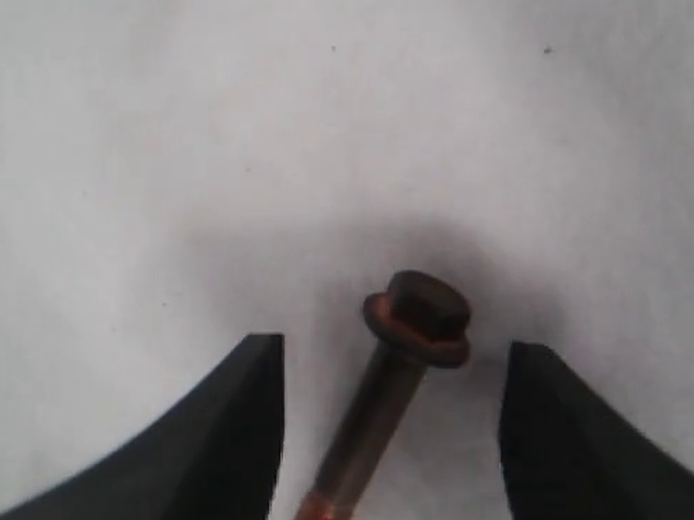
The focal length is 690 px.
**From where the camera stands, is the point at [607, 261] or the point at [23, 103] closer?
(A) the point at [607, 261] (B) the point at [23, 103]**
A

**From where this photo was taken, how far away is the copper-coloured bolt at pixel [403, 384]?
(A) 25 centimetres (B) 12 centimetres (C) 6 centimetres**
B

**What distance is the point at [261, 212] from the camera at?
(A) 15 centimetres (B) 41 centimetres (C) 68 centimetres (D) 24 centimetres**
A

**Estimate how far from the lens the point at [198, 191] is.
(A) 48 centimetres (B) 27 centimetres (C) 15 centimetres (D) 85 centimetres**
C

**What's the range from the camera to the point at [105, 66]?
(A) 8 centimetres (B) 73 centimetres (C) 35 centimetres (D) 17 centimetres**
D

